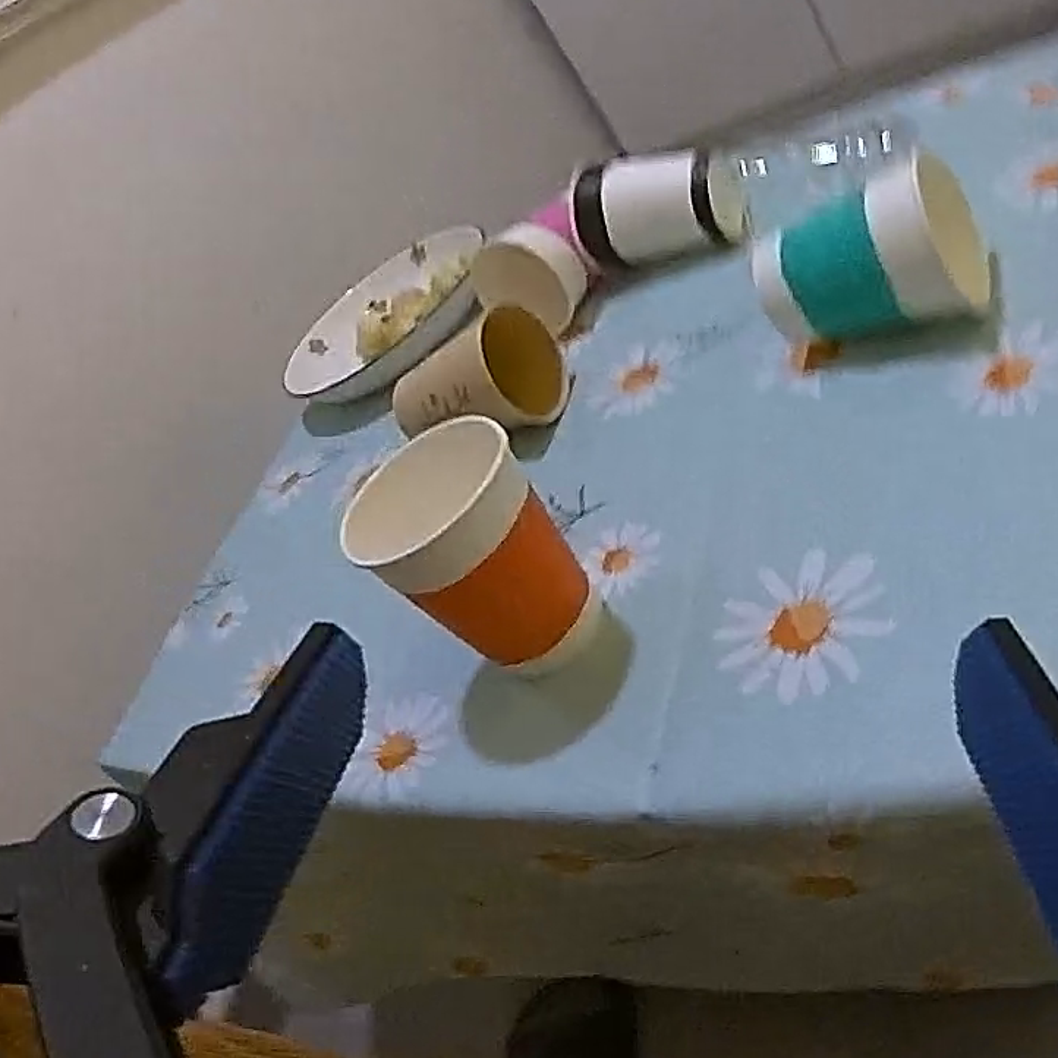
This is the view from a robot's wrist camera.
Someone says the orange-banded paper cup at <497, 592> is farther from the camera than the tan mug at <504, 367>. Are they right?
Answer:
no
Which half of the picture would contain the teal-banded cup at <887, 254>, left or right, after a flip that keeps the left and right edges where they are?
Answer:
right
If the teal-banded cup at <887, 254> rolls and bumps the tan mug at <504, 367>, does the tan mug at <504, 367> get pushed left or right as the camera sees it?
Answer:
left
